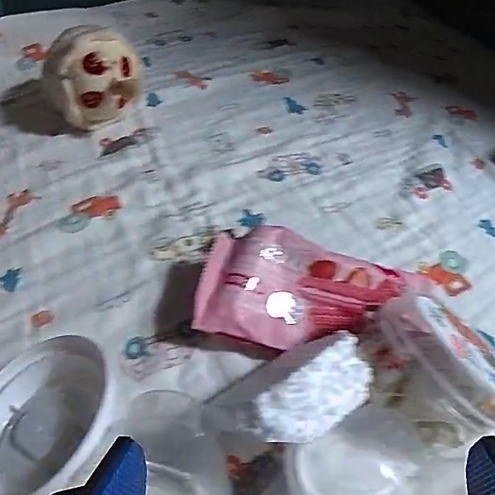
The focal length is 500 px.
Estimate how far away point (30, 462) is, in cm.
20.7
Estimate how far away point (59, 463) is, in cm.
20.9
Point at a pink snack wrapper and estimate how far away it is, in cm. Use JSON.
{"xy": [270, 287], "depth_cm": 26.8}
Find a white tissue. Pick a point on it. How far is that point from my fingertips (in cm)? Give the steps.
Where the fingertips would meet: pixel (301, 442), depth ≈ 13.1 cm
White tissue: pixel (296, 396), depth ≈ 18.7 cm
Forward = object depth − fingertip depth = 18.7 − 13.1 = 5.6 cm
Right of the fingertips ≈ -0.2 cm
Down from the fingertips ≈ -0.3 cm
Straight-line distance = √(forward² + right² + down²) = √(5.6² + (-0.2)² + (-0.3)²) = 5.6 cm
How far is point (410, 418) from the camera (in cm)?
20.2
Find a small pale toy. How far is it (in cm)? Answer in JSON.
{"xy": [92, 80], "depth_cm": 32.5}
